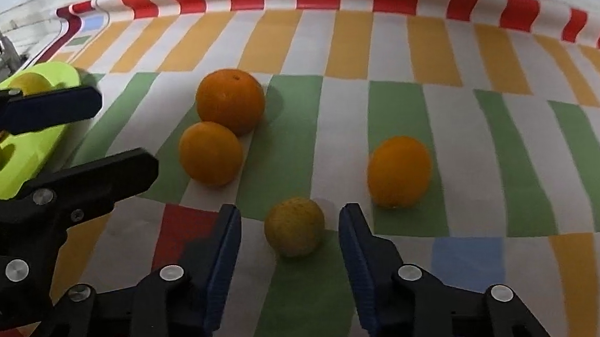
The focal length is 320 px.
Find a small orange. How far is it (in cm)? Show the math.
Position in the image: (228, 98)
Edges: (199, 85), (263, 113)
Apparent size = sqrt((263 - 199)^2 + (113 - 85)^2) = 70 px
Physical size ≈ 4.2 cm
Distance from the camera = focal length * physical size / apparent size = 320 * 4.2 / 70 = 19.2 cm
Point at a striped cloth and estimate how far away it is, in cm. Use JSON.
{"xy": [465, 81], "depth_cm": 21.1}
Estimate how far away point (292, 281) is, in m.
0.13
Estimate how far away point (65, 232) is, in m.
0.08
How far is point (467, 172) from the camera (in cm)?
15.8
